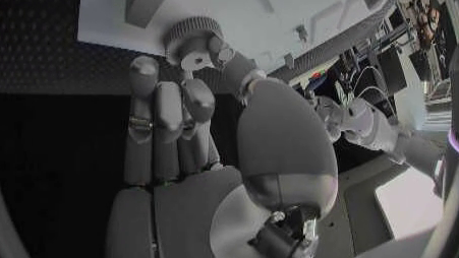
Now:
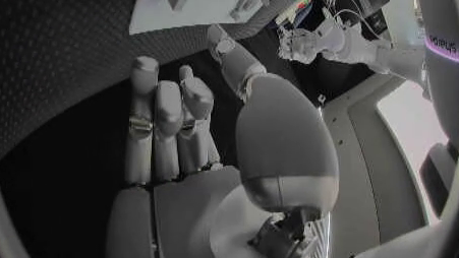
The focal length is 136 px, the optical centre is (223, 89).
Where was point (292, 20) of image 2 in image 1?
[305, 86]
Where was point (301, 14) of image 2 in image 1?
[314, 83]
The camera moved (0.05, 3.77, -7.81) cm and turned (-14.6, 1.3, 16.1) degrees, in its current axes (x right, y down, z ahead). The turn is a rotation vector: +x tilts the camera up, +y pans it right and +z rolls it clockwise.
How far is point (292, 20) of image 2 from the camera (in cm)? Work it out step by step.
Same point in image 1: (305, 86)
Lens distortion: too large to triangulate
Depth by eye ≈ 163.7 cm
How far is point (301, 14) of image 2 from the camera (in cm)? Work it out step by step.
Same point in image 1: (314, 83)
Lens distortion: too large to triangulate
Depth by eye ≈ 160.6 cm
